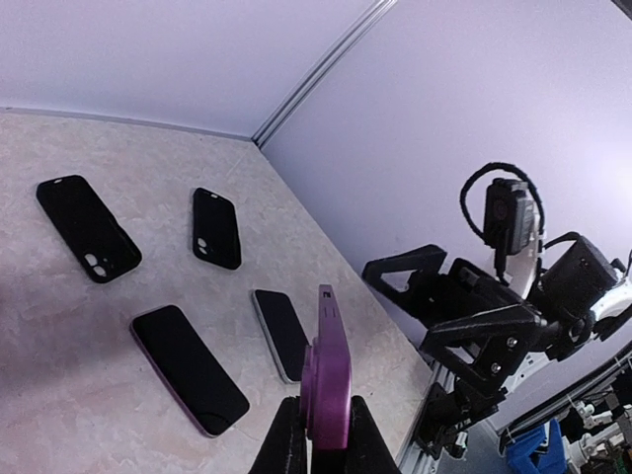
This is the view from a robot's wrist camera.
Operator: Between point (130, 181) and point (281, 174), which is further from where the shot was taken? Format: JSON
Robot: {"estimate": "point (281, 174)"}
Operator: How far is point (260, 376) from me, looking through this camera (millimetres)? Format: JSON
Robot: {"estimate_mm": 397}
Operator: Could you work out the distance between point (281, 174) and point (139, 271) (millimetres)? Format: JSON
Robot: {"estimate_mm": 613}
